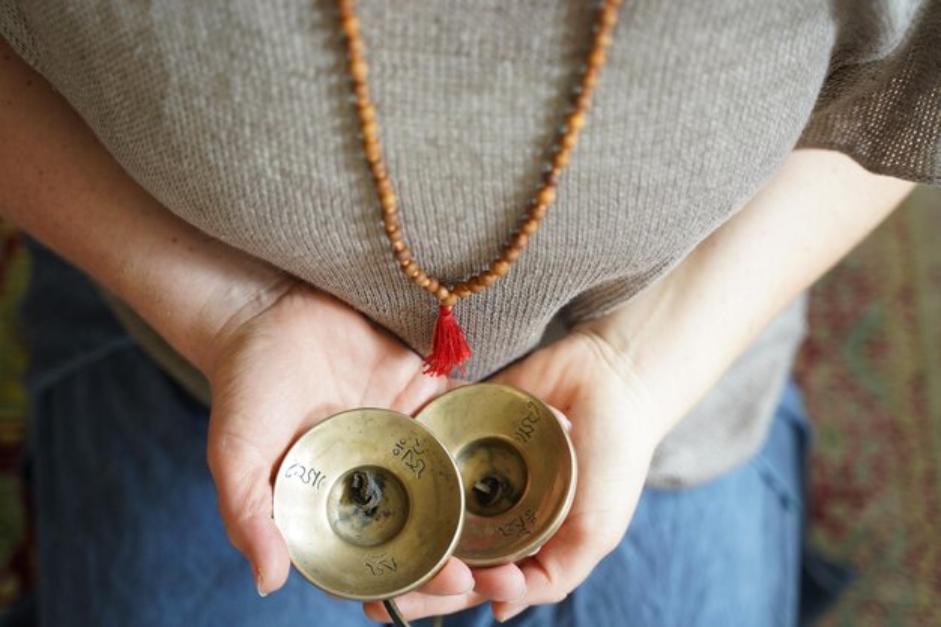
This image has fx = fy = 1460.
Query: Can I get the width of the brass tingsha cymbal at (369, 504)? Roughly is fine.
Result: 3 in
